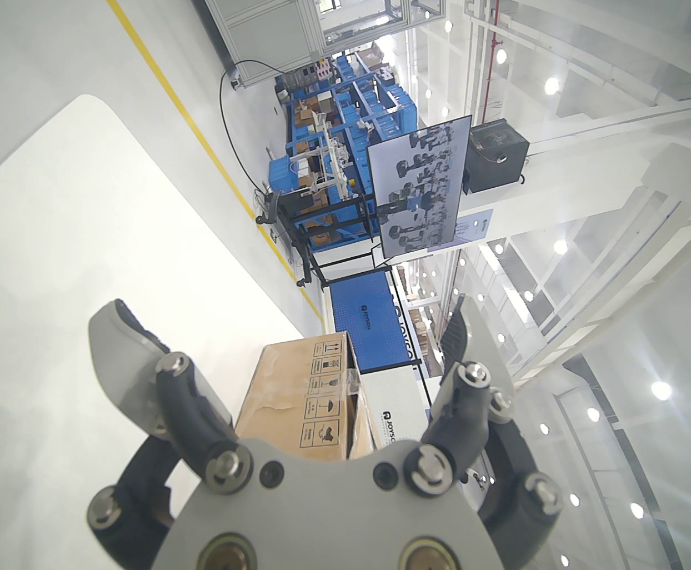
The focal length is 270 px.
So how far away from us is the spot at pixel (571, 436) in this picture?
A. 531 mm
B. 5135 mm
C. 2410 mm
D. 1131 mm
B
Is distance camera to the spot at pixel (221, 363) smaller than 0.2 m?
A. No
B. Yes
A
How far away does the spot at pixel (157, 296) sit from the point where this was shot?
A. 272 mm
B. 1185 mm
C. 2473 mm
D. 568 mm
A
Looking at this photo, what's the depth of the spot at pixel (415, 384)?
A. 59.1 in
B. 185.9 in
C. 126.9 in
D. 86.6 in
C
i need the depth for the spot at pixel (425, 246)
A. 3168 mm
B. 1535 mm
A
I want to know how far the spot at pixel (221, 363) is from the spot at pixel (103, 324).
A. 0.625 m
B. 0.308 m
B
